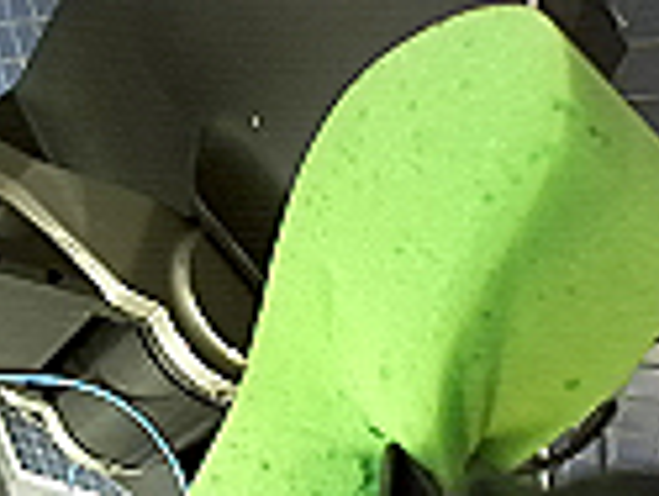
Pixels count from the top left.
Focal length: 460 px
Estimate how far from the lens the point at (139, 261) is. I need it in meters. around 0.26 meters
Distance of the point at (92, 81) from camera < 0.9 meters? yes
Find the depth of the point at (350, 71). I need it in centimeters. around 27 centimeters
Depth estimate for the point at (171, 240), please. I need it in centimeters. around 28 centimeters
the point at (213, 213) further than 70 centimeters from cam no
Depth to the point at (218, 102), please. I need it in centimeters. around 32 centimeters
